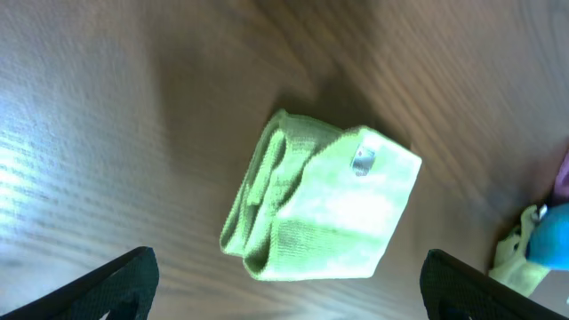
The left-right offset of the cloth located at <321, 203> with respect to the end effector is 0.025 m right.
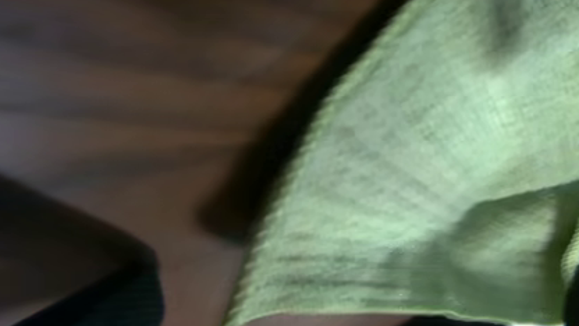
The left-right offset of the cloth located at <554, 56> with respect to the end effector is 0.059 m right.
